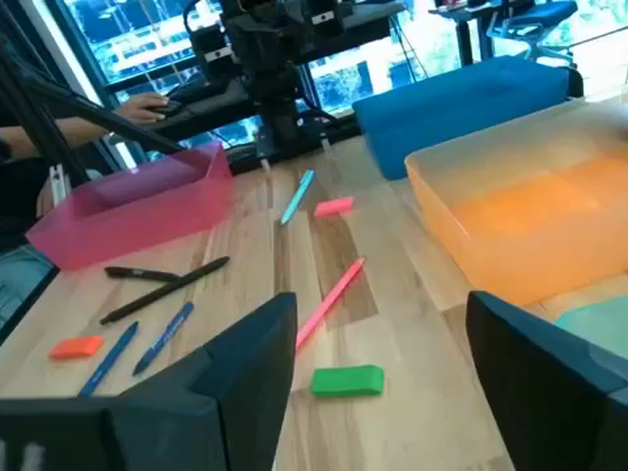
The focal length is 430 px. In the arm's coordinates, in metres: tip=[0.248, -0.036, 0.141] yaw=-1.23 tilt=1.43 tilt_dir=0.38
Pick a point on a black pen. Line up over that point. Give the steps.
Black pen: pixel (215, 266)
Spot straight below the gripper: below the picture
Gap right in the picture ~ -0.203 m
Gap up in the picture ~ 0.313 m
Picture right, in the arm's axes = (cos(yaw), sin(yaw)) = (cos(-1.23), sin(-1.23)) = (0.334, -0.942)
Picture up, in the arm's axes = (-sin(yaw), cos(yaw)) = (0.942, 0.334)
Move = gap right * picture right + gap up * picture up = -0.203 * (0.334, -0.942) + 0.313 * (0.942, 0.334) = (0.227, 0.296) m
New position = tip + move = (0.248, -0.036) + (0.227, 0.296) = (0.475, 0.260) m
Distance to move = sqrt(0.227**2 + 0.296**2) = 0.373 m
Lined up to begin with (within 0.02 m)? 0.373 >= 0.02, so no
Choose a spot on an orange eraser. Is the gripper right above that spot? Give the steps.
Orange eraser: pixel (79, 347)
Spot straight below the gripper: below the picture
Gap right in the picture ~ -0.319 m
Gap up in the picture ~ 0.217 m
Picture right, in the arm's axes = (cos(yaw), sin(yaw)) = (cos(-1.23), sin(-1.23)) = (0.334, -0.942)
Picture up, in the arm's axes = (-sin(yaw), cos(yaw)) = (0.942, 0.334)
Move = gap right * picture right + gap up * picture up = -0.319 * (0.334, -0.942) + 0.217 * (0.942, 0.334) = (0.098, 0.373) m
New position = tip + move = (0.248, -0.036) + (0.098, 0.373) = (0.346, 0.337) m
Distance to move = sqrt(0.098**2 + 0.373**2) = 0.386 m
Lined up (within 0.02 m)? 0.386 >= 0.02, so no
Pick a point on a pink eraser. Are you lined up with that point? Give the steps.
Pink eraser: pixel (334, 207)
Spot straight below the gripper: below the picture
Gap right in the picture ~ -0.066 m
Gap up in the picture ~ 0.385 m
Picture right, in the arm's axes = (cos(yaw), sin(yaw)) = (cos(-1.23), sin(-1.23)) = (0.334, -0.942)
Picture up, in the arm's axes = (-sin(yaw), cos(yaw)) = (0.942, 0.334)
Move = gap right * picture right + gap up * picture up = -0.066 * (0.334, -0.942) + 0.385 * (0.942, 0.334) = (0.341, 0.191) m
New position = tip + move = (0.248, -0.036) + (0.341, 0.191) = (0.589, 0.155) m
Distance to move = sqrt(0.341**2 + 0.191**2) = 0.391 m
Lined up (within 0.02 m)? 0.391 >= 0.02, so no
